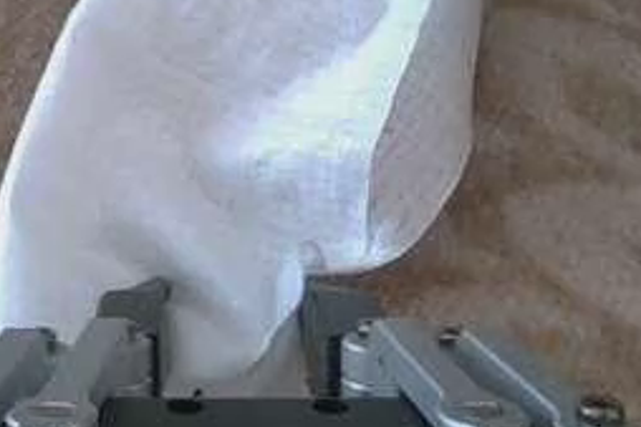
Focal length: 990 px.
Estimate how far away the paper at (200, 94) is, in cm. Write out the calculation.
True size ≈ 10.0 cm
Opposite edges: (54, 48), (461, 177)
Size in the image = √((461 − 54)² + (177 − 48)²) = 427 px
Distance = focal length × true size ÷ size in the image = 990 × 10.0 ÷ 427 = 23.2 cm
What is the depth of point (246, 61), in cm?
23.9
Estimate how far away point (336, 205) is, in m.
0.217
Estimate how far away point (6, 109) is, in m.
0.255
